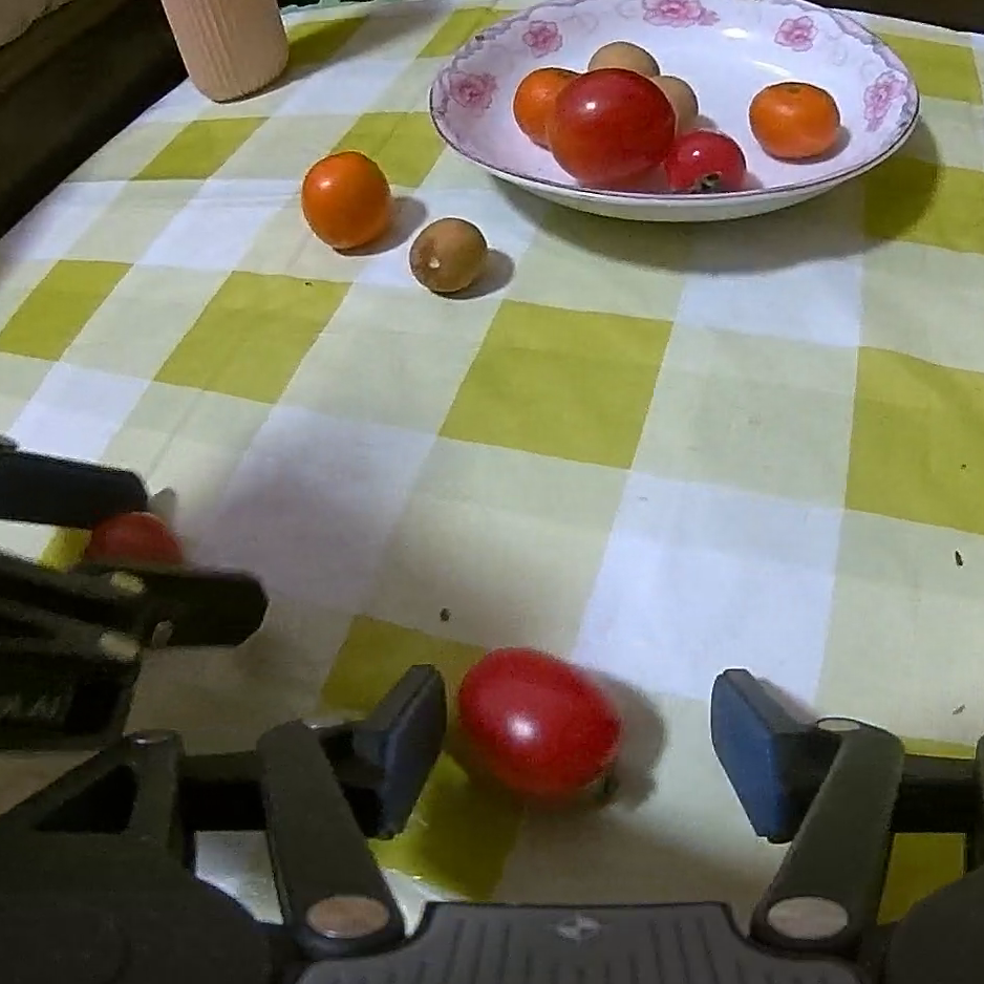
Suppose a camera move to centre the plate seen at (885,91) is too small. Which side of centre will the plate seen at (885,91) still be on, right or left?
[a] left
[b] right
b
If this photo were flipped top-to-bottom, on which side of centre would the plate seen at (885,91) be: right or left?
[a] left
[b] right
b
